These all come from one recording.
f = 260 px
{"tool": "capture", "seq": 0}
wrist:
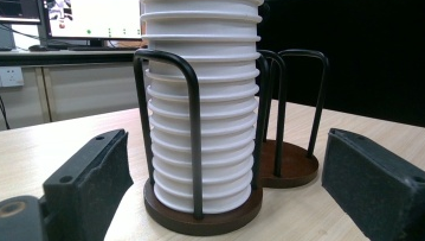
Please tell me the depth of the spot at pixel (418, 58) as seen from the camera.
68.9 cm
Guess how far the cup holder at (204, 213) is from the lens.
19.5 cm
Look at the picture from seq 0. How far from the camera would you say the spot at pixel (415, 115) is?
70.9 cm
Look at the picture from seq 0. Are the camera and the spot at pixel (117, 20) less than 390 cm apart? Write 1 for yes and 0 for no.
1
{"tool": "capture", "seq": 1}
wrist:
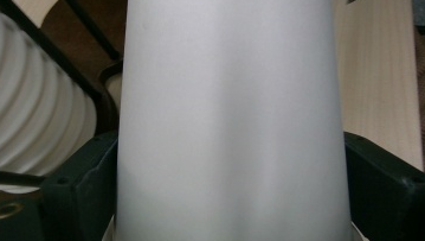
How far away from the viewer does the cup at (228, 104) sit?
5.8 cm
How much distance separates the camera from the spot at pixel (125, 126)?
7.0 cm
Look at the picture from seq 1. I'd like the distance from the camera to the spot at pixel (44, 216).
6.0 cm
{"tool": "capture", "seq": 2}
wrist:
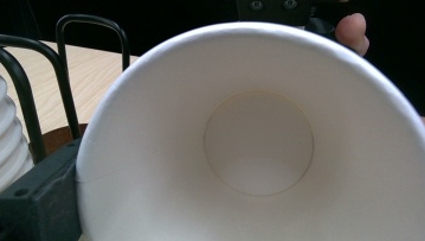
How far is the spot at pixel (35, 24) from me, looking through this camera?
104.3 cm
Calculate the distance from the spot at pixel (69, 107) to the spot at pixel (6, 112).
4.9 cm
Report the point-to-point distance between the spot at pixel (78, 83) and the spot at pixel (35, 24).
90.2 cm
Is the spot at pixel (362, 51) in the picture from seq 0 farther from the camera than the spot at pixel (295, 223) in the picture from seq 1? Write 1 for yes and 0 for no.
1
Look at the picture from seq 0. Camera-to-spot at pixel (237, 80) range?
17.1 cm
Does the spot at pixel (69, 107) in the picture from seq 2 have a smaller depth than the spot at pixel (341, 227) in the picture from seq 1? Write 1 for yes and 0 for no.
0
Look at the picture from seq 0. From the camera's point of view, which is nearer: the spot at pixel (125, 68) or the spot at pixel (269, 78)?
The spot at pixel (269, 78)
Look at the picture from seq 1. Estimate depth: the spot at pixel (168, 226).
6.0 cm
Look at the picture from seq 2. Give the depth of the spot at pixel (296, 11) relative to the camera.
16.8 cm
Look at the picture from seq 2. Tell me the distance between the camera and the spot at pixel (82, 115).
32.1 cm
